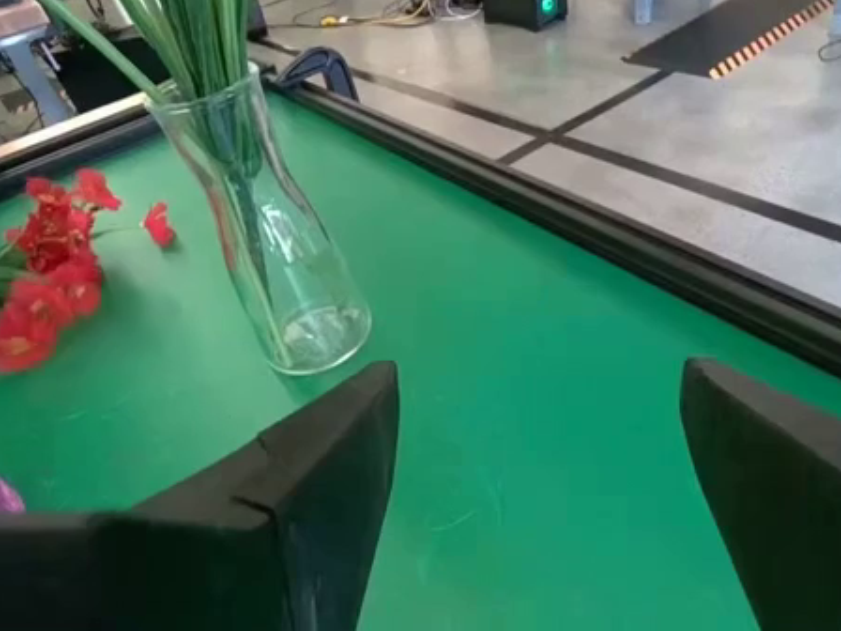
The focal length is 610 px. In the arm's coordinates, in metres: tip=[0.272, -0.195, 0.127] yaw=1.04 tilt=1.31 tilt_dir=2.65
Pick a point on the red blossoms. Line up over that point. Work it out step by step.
Red blossoms: at (45, 278)
Spot straight below the gripper: below the image
Gap right in the image ≈ -0.289 m
Gap up in the image ≈ 0.224 m
Image right, in the arm's axes = (cos(yaw), sin(yaw)) = (cos(1.04), sin(1.04)) = (0.506, 0.862)
Image up, in the arm's axes = (-sin(yaw), cos(yaw)) = (-0.862, 0.506)
Move = gap right · image right + gap up · image up = -0.289 · (0.506, 0.862) + 0.224 · (-0.862, 0.506) = (-0.339, -0.136) m
New position = tip + move = (0.272, -0.195) + (-0.339, -0.136) = (-0.067, -0.331) m
Length of the move = √((-0.339)² + (-0.136)²) = 0.365 m
Lined up before moving (within 0.02 m)? 0.365 ≥ 0.02, so no
